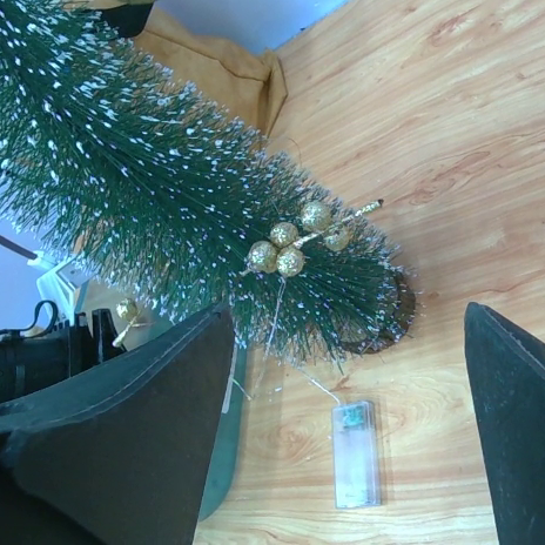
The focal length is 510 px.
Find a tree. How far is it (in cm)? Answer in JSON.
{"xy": [105, 157], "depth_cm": 18.0}
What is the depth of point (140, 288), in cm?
23.1
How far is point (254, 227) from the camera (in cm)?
24.0
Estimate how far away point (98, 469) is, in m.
0.073
